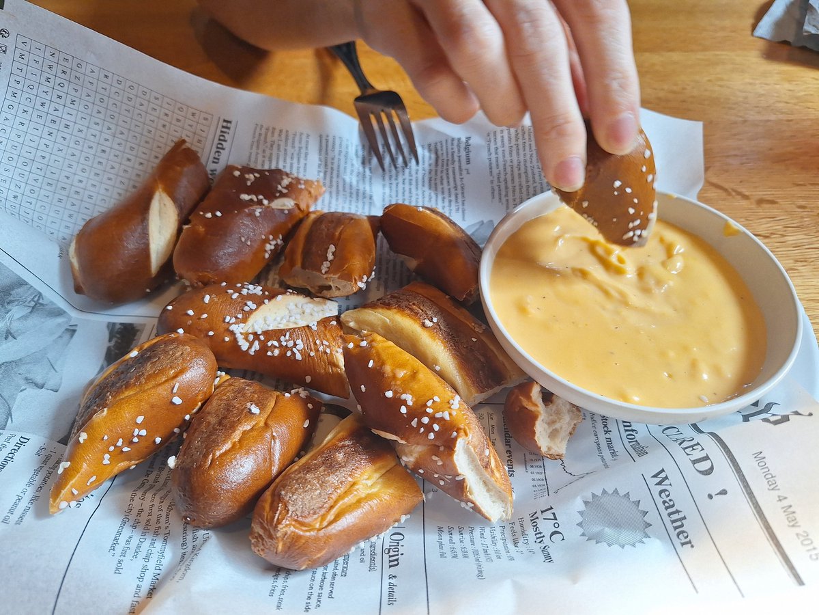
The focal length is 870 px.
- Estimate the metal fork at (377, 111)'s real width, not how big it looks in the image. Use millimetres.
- 23 millimetres
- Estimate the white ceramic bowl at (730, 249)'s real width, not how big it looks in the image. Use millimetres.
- 128 millimetres
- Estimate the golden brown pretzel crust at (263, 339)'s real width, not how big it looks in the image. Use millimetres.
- 36 millimetres
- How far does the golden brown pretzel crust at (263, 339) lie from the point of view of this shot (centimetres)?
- 36.0 centimetres
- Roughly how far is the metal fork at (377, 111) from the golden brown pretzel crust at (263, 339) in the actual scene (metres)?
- 0.142 metres
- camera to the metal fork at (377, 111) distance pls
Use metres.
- 0.436 metres
